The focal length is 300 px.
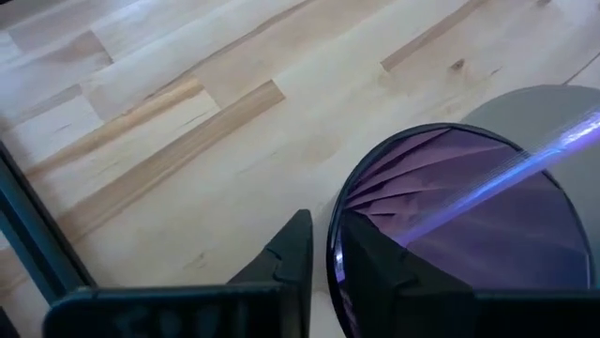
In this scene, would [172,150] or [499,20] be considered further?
[499,20]

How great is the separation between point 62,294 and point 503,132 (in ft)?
1.270

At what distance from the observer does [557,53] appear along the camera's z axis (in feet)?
1.058

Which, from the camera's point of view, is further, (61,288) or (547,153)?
(547,153)

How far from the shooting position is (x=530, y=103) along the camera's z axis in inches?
11.88

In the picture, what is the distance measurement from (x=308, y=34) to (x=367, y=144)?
0.392 ft

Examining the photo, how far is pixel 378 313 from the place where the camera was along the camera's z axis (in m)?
0.070

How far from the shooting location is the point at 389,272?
0.213 feet

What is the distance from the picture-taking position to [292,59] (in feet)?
0.918

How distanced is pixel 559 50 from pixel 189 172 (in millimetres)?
399

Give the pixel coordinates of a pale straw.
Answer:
(506,174)

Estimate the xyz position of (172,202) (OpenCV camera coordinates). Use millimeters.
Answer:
(-103, 24, 239)

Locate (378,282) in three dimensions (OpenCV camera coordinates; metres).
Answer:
(0.017, 0.025, 0.069)

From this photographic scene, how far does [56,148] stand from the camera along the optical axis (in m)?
0.236

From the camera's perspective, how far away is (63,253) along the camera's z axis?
215 mm

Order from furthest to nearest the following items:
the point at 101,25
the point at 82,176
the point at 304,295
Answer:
1. the point at 101,25
2. the point at 82,176
3. the point at 304,295

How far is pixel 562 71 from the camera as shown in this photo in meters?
0.318

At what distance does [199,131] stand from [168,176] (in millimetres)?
45
